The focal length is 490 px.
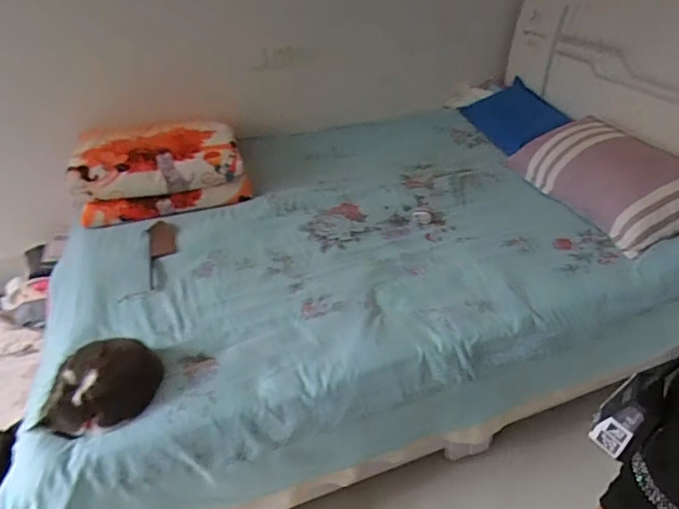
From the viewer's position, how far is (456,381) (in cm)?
113.9

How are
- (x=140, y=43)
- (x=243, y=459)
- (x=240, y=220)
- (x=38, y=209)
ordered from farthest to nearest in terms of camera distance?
(x=38, y=209), (x=240, y=220), (x=140, y=43), (x=243, y=459)

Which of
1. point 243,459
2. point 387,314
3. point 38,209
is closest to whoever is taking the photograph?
point 243,459

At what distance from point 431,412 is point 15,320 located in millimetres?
1570

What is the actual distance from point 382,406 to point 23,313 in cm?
146.7

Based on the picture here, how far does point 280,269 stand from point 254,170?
0.52 meters

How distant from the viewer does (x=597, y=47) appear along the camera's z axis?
1.66 m

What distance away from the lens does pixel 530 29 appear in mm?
1841

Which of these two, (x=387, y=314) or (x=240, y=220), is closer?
(x=387, y=314)

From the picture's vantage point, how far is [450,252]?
4.781 ft

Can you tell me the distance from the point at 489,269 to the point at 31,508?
1.17 meters

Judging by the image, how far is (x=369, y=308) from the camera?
1.29m

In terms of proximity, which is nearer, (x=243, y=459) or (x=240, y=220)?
(x=243, y=459)

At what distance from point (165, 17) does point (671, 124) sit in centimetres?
147.3

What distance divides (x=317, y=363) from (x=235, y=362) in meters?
0.19

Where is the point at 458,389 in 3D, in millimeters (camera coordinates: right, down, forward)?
(287, 324, 1148)

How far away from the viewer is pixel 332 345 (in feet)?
3.91

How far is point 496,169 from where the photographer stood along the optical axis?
179.6 centimetres

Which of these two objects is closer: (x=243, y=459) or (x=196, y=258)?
(x=243, y=459)

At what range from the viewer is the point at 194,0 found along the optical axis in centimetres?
120.3

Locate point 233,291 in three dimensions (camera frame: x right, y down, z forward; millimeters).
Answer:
(-299, 105, 1406)

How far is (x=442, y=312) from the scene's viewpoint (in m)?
1.23

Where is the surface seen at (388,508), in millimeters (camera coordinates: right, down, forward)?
(131, 677, 1286)
